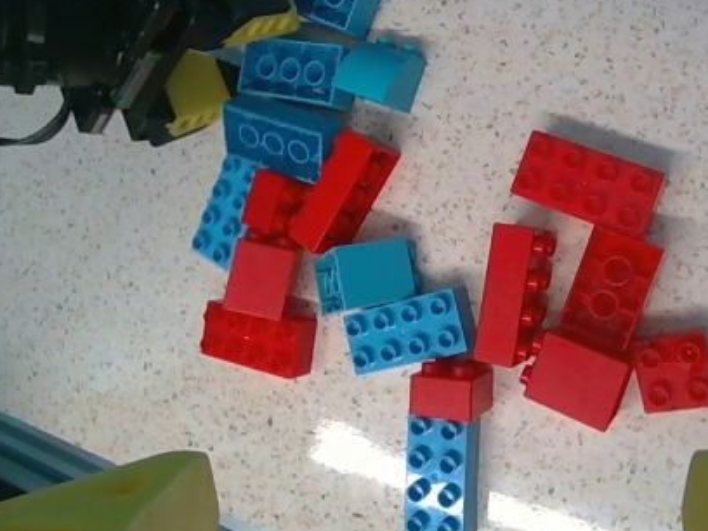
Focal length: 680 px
Which side edge of the image does the red lego at (606, 190) manage to be nearer to than the long blue brick at (429, 327), left or right?
=> Right
Tracing a straight line with your finger from the red lego at (606, 190) toward the long blue brick at (429, 327), do you move left or right?
=> Left
